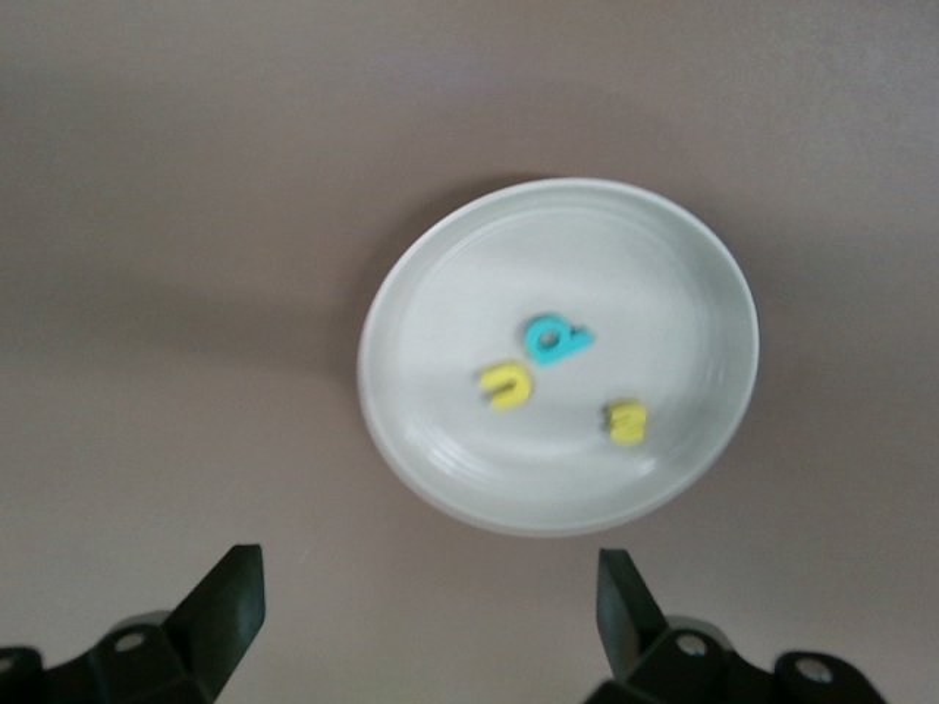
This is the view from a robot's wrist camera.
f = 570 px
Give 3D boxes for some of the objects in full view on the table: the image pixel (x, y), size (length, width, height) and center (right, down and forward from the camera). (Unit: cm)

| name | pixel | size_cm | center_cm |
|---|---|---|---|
| white plate | [605, 434] | [19.4, 19.3, 2.4] | [4.5, 1.1, 29.8] |

